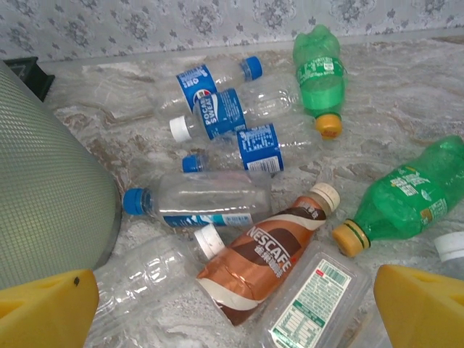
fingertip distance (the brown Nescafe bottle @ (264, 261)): 15.6 centimetres
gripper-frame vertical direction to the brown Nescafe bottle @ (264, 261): down
